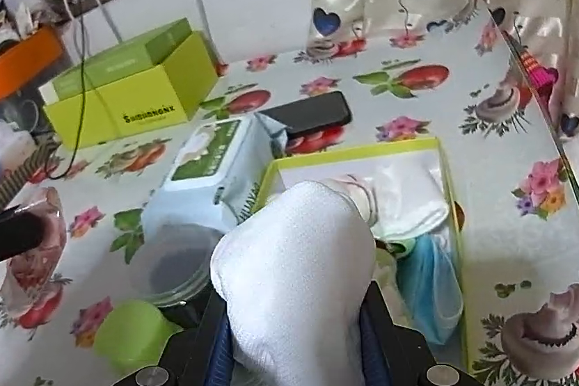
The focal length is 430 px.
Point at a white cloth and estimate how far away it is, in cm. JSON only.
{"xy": [291, 271], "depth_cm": 10.2}
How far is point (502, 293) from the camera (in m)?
0.25
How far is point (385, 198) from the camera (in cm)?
30.9
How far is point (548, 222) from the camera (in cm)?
26.9
